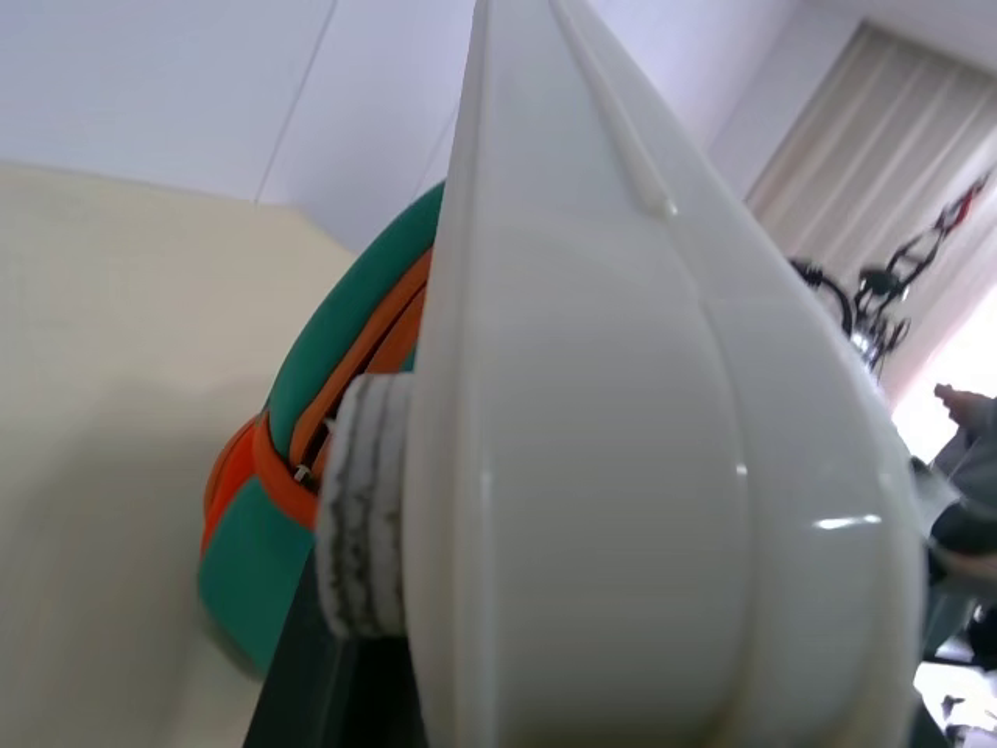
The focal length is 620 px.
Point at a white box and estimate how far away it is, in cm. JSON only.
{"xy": [623, 468], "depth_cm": 5.8}
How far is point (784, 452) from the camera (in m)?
0.061
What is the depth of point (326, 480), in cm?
6.4
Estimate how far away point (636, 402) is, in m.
0.061
